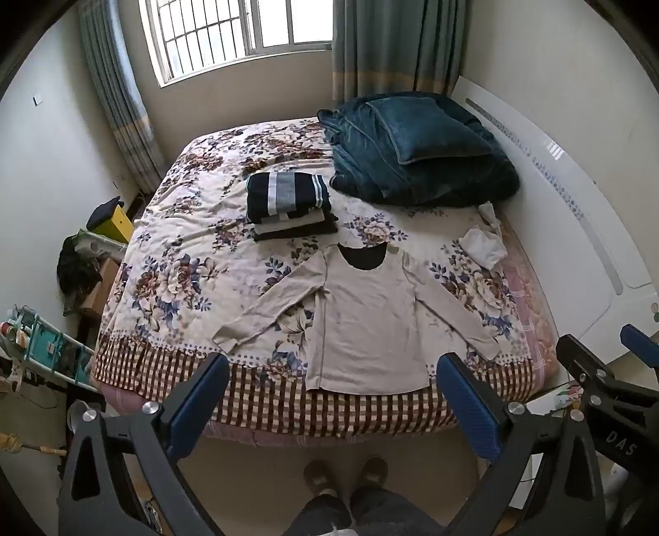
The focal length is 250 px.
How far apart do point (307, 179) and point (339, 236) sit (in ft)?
0.30

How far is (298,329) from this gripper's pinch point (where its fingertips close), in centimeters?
13.6

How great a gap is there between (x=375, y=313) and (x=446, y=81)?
0.62 metres

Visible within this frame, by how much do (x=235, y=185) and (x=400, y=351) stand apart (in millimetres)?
370

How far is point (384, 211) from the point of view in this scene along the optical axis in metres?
0.35

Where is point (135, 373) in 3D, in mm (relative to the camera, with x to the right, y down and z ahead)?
(-236, 114, 220)

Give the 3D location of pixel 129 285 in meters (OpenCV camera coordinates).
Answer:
(-0.304, 0.010, 0.289)

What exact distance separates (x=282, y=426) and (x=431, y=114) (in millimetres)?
489

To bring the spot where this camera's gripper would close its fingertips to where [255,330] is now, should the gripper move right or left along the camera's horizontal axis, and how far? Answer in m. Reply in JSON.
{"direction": "left", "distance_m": 0.081}

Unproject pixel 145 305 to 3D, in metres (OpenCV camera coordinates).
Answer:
(-0.253, 0.037, 0.273)

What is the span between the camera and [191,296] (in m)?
0.28

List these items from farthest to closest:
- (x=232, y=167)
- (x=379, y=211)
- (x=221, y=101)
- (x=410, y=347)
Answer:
(x=221, y=101) → (x=232, y=167) → (x=379, y=211) → (x=410, y=347)

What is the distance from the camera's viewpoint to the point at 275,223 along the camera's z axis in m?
0.32

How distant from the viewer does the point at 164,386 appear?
8.49 inches

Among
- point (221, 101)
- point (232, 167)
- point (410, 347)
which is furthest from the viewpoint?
point (221, 101)

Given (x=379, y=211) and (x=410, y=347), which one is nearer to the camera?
(x=410, y=347)

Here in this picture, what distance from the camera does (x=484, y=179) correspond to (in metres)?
0.32

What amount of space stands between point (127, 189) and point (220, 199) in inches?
94.20

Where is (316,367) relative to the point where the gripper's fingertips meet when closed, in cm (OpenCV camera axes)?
(-1.5, 5.3, 10.5)

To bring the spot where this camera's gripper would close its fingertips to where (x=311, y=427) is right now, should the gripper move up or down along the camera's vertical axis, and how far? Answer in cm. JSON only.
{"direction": "down", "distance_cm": 11.1}

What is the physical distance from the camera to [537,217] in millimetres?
276

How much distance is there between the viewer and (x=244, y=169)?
42.6 centimetres

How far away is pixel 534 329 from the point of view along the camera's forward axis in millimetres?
243

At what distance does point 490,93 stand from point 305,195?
439mm

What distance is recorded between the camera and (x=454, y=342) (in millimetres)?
249

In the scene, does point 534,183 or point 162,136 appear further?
point 162,136

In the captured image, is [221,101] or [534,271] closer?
[534,271]
